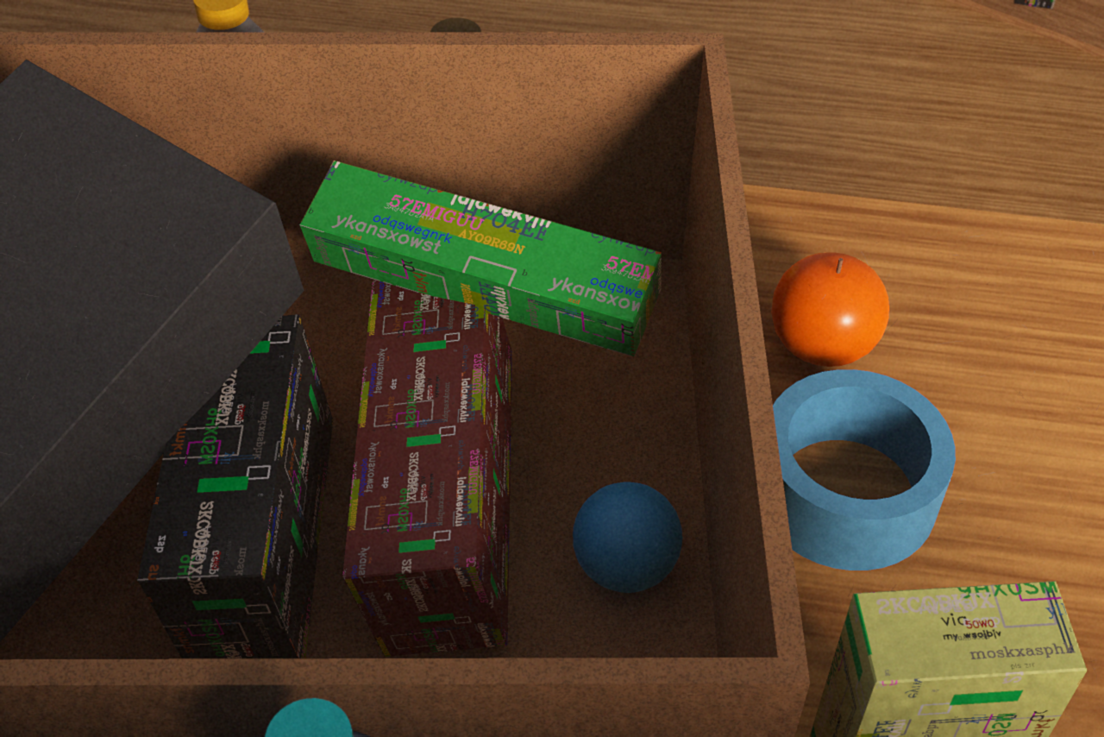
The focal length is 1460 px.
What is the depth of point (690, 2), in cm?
261.6
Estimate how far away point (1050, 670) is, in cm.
55.2
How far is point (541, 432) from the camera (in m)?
0.84
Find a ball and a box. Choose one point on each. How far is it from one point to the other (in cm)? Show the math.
Ball: at (627, 537), depth ≈ 72.9 cm
Box: at (484, 256), depth ≈ 76.1 cm
Offset across the image ≈ 16.0 cm
Depth offset = 76.1 - 72.9 = 3.2 cm
Distance = √(offset across the image² + depth offset²) = √(16.0² + 3.2²) = 16.3 cm
